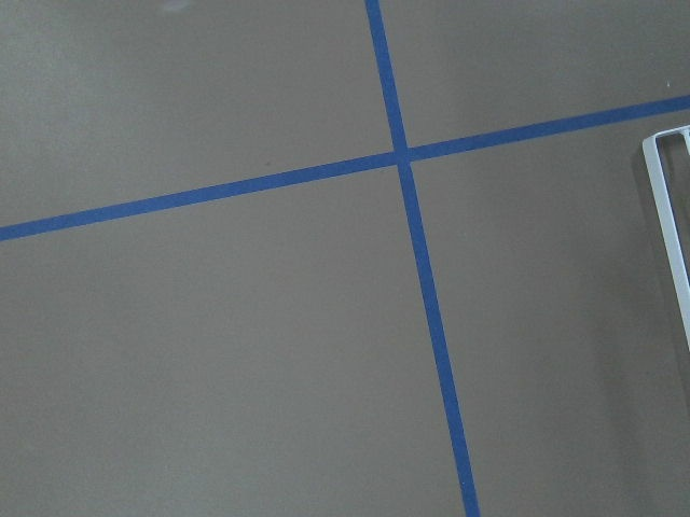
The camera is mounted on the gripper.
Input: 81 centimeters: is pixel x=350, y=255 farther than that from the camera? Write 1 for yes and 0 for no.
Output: 0
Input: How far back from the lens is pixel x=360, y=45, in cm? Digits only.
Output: 36.9
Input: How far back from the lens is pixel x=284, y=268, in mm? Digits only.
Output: 367
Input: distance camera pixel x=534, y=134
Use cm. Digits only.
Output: 36.4
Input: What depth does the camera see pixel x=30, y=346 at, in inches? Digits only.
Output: 14.6
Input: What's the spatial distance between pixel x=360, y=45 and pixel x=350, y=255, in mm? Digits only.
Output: 155
